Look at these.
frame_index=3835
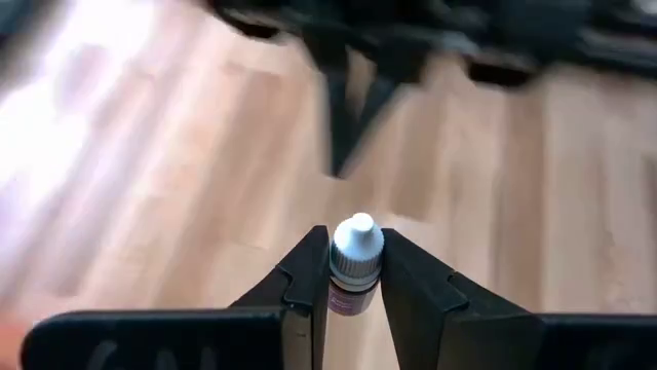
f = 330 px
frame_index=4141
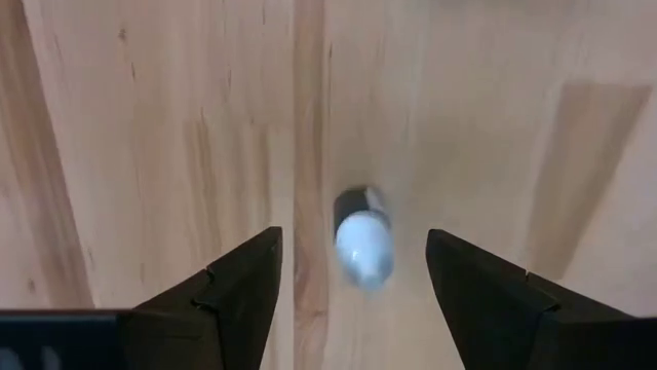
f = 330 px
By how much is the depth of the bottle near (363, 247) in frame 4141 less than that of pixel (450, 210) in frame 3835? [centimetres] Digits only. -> 19
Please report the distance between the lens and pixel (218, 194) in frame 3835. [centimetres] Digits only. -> 29
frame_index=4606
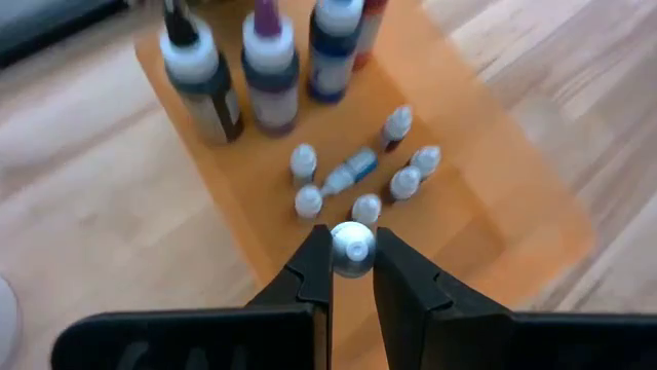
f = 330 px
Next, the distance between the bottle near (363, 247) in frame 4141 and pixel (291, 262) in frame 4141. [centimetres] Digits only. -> 5
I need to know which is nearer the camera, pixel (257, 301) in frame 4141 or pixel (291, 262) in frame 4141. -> pixel (257, 301) in frame 4141
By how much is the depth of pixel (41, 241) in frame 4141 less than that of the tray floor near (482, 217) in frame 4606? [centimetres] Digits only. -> 13
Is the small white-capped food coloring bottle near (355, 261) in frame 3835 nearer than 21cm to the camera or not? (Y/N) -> Y.
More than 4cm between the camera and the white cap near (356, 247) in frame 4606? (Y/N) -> Y.
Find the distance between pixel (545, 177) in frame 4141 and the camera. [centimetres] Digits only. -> 13
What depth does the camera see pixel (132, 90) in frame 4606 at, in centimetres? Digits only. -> 26
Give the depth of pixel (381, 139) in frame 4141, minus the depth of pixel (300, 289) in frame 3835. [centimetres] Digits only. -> 6
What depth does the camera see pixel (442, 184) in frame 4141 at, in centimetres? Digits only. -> 13
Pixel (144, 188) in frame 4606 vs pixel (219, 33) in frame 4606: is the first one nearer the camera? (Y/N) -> Y.
